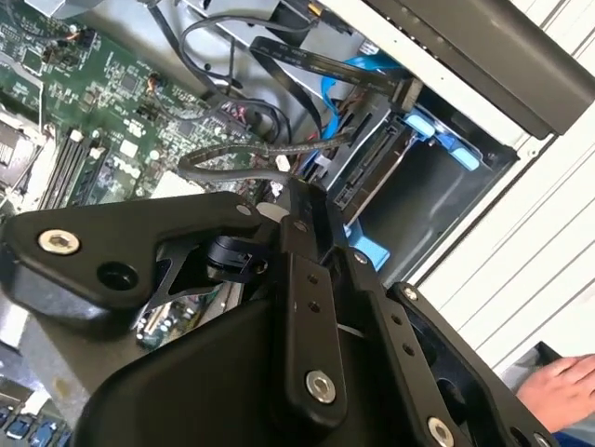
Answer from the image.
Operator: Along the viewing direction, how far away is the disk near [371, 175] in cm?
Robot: Its depth is about 20.7 centimetres.
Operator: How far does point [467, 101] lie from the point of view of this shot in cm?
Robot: Estimated at 17.2 centimetres.
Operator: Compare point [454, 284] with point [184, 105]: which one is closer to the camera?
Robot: Point [184, 105] sits closer.
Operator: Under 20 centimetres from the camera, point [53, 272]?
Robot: Yes.
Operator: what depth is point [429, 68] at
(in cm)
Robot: Roughly 16.6 centimetres from the viewpoint.
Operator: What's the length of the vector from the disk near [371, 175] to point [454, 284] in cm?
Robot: Close to 26.5 centimetres.
